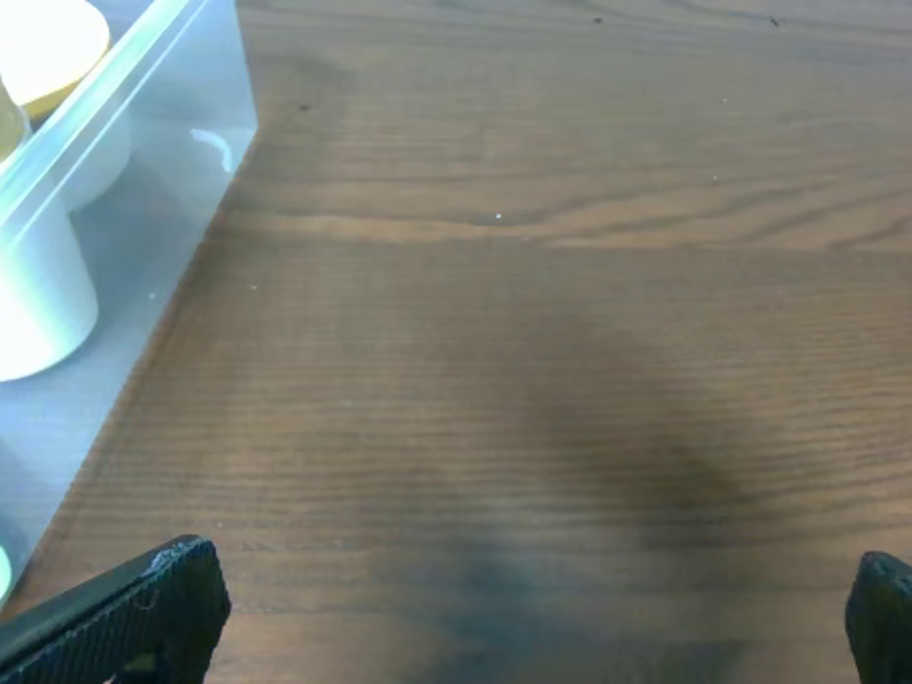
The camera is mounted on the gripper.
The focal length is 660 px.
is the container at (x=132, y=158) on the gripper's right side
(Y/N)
N
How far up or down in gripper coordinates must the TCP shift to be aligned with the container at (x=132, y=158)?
Move 4.2 centimetres up.
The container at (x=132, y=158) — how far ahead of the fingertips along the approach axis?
The container at (x=132, y=158): 15.9 centimetres.
